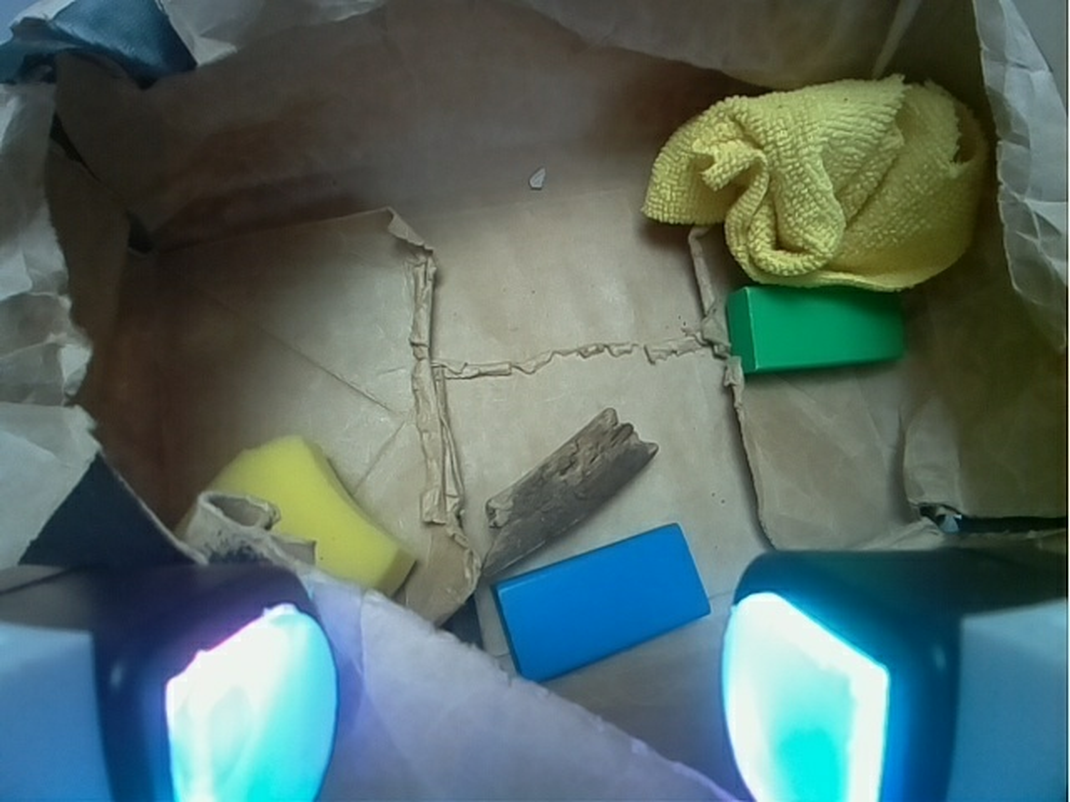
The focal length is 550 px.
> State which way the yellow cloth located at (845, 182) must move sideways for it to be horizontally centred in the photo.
left
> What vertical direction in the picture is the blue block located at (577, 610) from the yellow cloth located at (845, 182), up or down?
down
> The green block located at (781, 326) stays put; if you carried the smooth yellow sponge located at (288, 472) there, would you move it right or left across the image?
right
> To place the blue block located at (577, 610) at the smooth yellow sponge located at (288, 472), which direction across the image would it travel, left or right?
left
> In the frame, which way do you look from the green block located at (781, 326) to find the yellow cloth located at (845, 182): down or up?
up
